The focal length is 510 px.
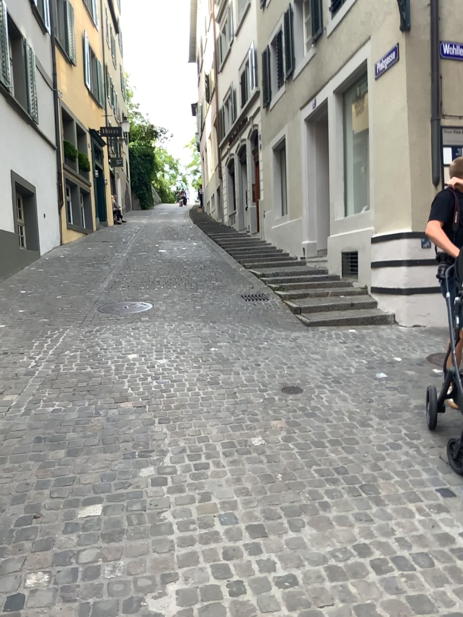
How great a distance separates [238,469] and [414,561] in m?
1.04

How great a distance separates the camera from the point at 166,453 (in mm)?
3051

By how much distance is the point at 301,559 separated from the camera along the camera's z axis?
2.13 metres

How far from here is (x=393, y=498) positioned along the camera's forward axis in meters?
2.58

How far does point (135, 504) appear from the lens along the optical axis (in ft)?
8.30

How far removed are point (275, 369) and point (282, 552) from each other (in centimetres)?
242

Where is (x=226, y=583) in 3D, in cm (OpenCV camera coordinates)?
(-1, 109, 199)

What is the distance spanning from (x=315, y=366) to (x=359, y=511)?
2.19 m

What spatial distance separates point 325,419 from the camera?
351 cm

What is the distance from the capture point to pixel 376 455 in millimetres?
2998

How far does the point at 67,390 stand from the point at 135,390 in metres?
0.53

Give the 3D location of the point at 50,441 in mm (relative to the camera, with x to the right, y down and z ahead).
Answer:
(-1124, 871, 3201)

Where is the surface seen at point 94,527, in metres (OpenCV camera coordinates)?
(-0.62, 1.03, 2.34)

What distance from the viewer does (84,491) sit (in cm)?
263

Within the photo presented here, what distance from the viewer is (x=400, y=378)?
4246 mm

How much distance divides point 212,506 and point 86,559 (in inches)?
25.2

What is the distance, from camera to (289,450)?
307 cm
